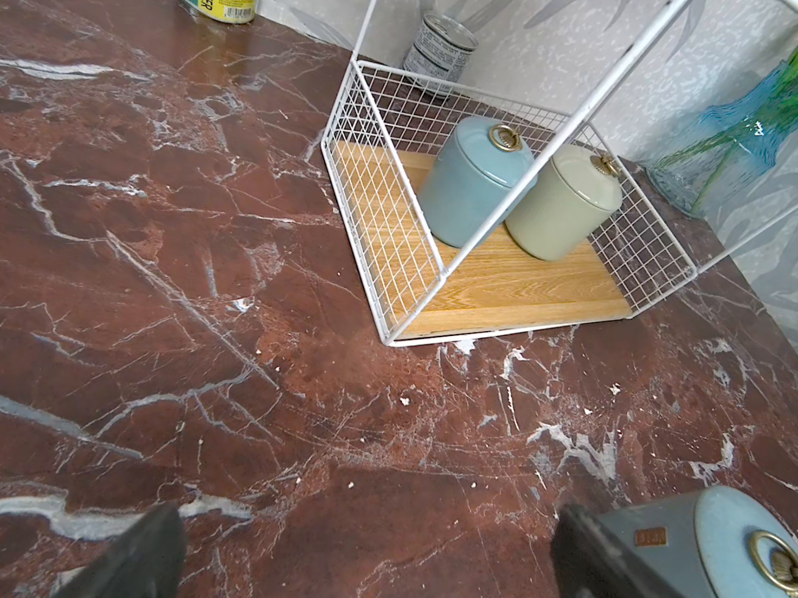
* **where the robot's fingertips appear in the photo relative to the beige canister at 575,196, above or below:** below
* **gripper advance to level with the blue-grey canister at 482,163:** 24.8 cm
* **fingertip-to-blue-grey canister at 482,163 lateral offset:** right 8.5 cm
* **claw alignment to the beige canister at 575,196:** right 17.4 cm, up 0.0 cm
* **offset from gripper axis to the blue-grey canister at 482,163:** right 8.5 cm, up 3.1 cm
